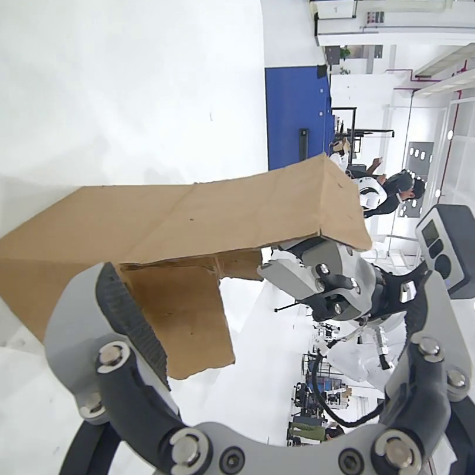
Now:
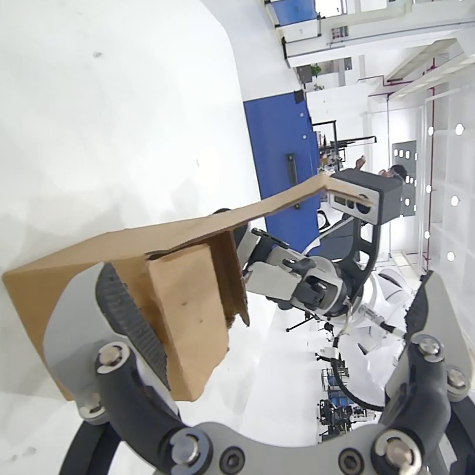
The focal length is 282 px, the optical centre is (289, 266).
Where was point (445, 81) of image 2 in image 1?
[474, 86]
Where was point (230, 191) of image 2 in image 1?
[236, 158]
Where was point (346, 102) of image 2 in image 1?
[370, 91]
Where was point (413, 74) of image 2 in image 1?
[442, 73]
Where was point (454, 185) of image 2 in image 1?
[464, 193]
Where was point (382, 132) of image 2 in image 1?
[401, 128]
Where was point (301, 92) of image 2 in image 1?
[325, 68]
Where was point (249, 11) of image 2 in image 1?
out of view
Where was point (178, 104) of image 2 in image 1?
[199, 55]
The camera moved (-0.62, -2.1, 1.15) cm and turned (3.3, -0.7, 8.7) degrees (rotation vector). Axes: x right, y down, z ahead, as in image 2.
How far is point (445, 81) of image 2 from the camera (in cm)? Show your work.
Match in image 1: (474, 86)
Lens distortion: too large to triangulate
Estimated depth ≈ 596.5 cm
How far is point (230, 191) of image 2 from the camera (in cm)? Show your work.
Match in image 1: (236, 158)
Lens distortion: small
With the camera's turn undone = (236, 158) rotated by (-3.3, 0.7, -8.7) degrees = (226, 185)
Shift in y = 185 - 191 = -6 px, too small to triangulate
Estimated depth ≈ 46.0 cm
